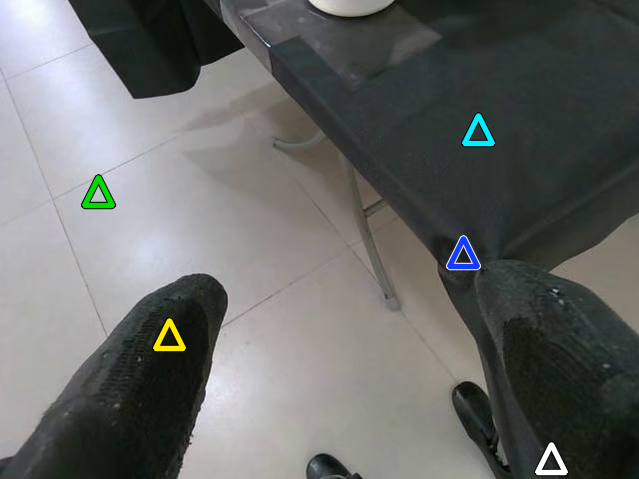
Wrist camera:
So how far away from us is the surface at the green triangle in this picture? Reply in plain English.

The distance between the lens and the surface at the green triangle is 1088 mm.

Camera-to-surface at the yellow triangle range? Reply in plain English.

The surface at the yellow triangle sits 73 mm from the camera.

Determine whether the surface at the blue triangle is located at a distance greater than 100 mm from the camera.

Yes

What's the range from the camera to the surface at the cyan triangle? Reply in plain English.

Measured from the camera, the surface at the cyan triangle is 233 mm away.

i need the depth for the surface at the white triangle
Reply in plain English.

The distance from the camera to the surface at the white triangle comes out to 69 mm.

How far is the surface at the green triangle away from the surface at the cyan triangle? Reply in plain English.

In the real scene, the surface at the green triangle and the surface at the cyan triangle are separated by 1107 mm, point to point.

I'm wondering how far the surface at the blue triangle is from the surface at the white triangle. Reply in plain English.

The 3D distance between the surface at the white triangle and the surface at the blue triangle comes to 145 mm.

